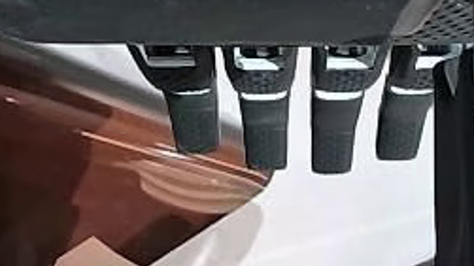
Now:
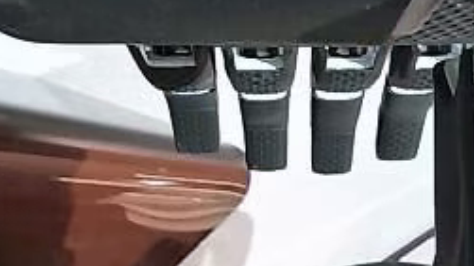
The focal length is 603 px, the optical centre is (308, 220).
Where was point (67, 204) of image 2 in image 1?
[82, 160]
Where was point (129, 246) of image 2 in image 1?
[136, 214]
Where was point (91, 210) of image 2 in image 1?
[106, 171]
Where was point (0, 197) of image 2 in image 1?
[18, 139]
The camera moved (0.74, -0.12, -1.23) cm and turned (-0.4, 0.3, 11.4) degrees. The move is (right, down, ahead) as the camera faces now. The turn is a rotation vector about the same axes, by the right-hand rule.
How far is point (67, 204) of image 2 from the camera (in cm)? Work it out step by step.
In image 1: (82, 160)
Lens distortion: small
With the camera's turn undone = (82, 160) rotated by (0.4, -0.3, -11.4) degrees = (70, 202)
Shift in x = 70 - 67 = 3 px, too small to triangulate
Depth by eye: about 38.5 cm
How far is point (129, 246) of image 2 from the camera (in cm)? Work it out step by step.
In image 1: (136, 214)
Lens distortion: small
With the camera's turn undone = (136, 214) rotated by (0.4, -0.3, -11.4) degrees = (134, 244)
Shift in x = 134 - 129 = 5 px, too small to triangulate
Depth by eye: about 47.4 cm
